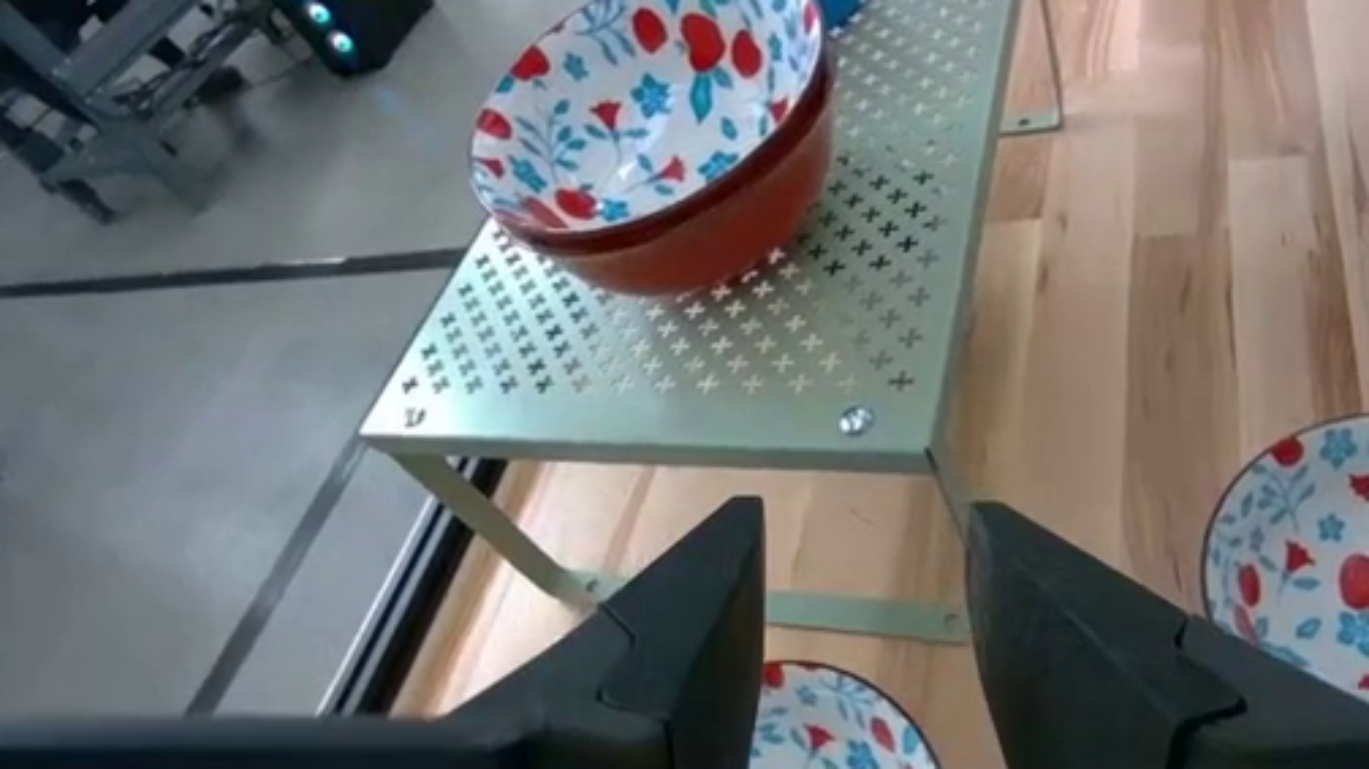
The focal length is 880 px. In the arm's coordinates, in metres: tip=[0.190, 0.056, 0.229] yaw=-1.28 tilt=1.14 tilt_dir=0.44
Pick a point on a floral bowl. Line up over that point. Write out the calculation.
Floral bowl: pixel (835, 767)
Going straight down, the gripper lands: below the image
Gap right in the image ≈ -0.065 m
Gap up in the image ≈ 0.055 m
Image right, in the arm's axes = (cos(yaw), sin(yaw)) = (cos(-1.28), sin(-1.28)) = (0.287, -0.958)
Image up, in the arm's axes = (-sin(yaw), cos(yaw)) = (0.958, 0.287)
Move = gap right × image right + gap up × image up = -0.065 × (0.287, -0.958) + 0.055 × (0.958, 0.287) = (0.034, 0.078) m
Goal = tip + move = (0.190, 0.056) + (0.034, 0.078) = (0.224, 0.134) m
Length of the move = √(0.034² + 0.078²) = 0.085 m
Already lined up (within 0.02 m)? 0.085 ≥ 0.02, so no
